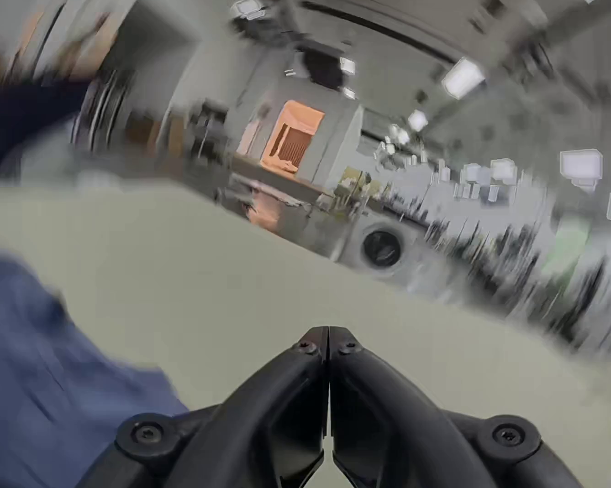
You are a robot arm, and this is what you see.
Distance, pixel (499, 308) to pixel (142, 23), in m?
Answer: around 9.04 metres
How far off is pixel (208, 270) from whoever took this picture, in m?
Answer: around 0.58 metres
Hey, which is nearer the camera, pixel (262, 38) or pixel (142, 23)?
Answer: pixel (142, 23)
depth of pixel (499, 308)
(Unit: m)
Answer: around 3.51 metres
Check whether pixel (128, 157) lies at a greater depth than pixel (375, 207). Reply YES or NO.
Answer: YES
